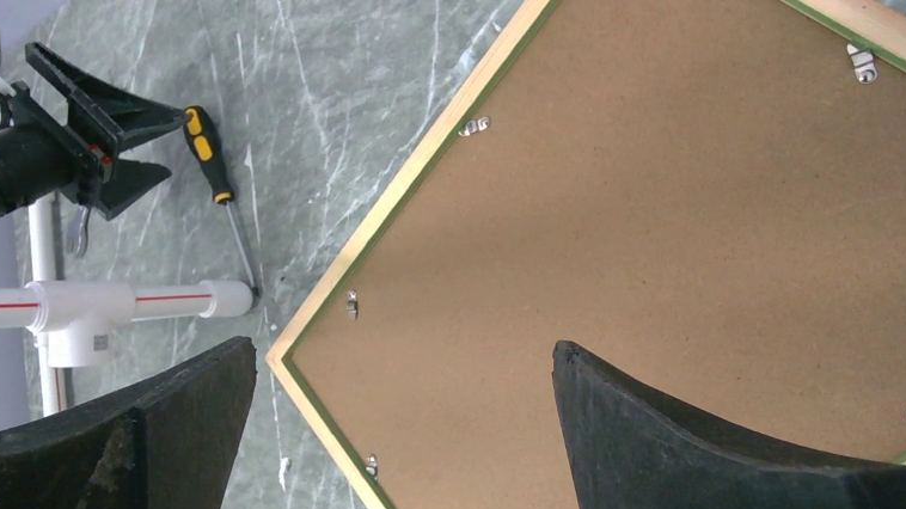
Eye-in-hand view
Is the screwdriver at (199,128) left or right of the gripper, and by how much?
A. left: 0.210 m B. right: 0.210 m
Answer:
A.
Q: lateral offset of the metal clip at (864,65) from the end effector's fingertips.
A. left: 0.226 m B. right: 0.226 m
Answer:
B.
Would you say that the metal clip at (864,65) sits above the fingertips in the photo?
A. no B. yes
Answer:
B.
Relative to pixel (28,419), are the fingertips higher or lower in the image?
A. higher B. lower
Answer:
A.
